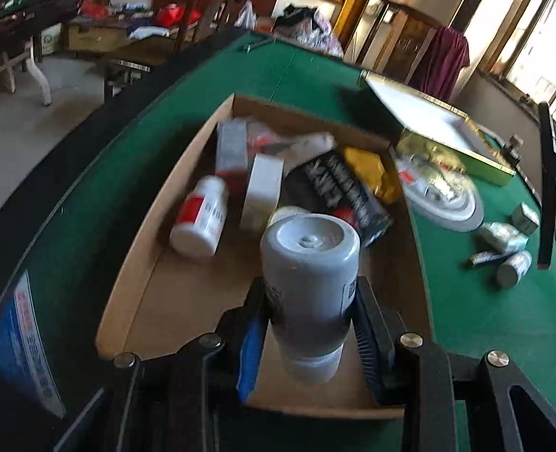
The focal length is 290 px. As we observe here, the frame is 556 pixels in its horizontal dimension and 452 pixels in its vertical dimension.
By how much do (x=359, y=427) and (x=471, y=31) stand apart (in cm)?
222.1

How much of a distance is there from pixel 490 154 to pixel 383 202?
17.50 inches

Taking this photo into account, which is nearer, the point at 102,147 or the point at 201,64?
the point at 102,147

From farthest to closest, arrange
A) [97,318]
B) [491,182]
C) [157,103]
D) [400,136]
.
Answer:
1. [491,182]
2. [400,136]
3. [157,103]
4. [97,318]

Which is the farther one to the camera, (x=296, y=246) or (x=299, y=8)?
(x=299, y=8)

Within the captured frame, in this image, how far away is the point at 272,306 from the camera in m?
0.105

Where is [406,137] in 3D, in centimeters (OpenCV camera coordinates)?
(19.1, -13.2, 39.3)

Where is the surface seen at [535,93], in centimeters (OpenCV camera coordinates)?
(162.3, -83.5, 116.5)

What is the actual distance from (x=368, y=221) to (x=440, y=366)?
0.193 metres

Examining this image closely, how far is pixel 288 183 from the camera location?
25.9 cm

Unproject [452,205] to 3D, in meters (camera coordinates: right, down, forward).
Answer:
(0.247, -0.026, 0.362)

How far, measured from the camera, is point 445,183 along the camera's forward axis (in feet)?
1.306

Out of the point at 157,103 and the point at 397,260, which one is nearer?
the point at 397,260

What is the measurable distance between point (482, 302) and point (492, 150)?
1.466 ft

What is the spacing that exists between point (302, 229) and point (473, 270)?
289 millimetres

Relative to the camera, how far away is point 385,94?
1.798 ft

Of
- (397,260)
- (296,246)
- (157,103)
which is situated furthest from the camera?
(157,103)

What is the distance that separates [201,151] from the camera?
26.1 centimetres

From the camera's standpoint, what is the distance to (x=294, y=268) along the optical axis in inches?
3.48

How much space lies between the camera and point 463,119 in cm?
59.2

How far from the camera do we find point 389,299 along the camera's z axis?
0.230m

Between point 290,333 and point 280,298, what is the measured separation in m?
0.018

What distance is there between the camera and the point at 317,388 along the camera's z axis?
171 mm
